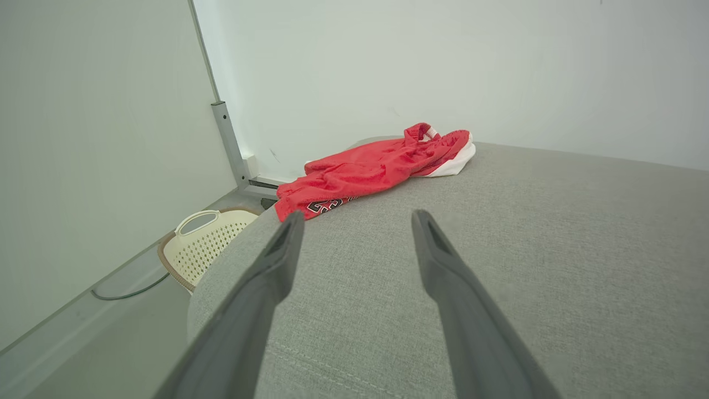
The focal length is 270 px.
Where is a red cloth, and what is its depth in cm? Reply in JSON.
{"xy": [363, 170], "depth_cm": 37.8}
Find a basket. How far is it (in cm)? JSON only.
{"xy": [188, 250], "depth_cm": 70.2}
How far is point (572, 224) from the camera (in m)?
0.277
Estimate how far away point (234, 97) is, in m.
0.901
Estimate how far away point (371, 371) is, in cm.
19.9
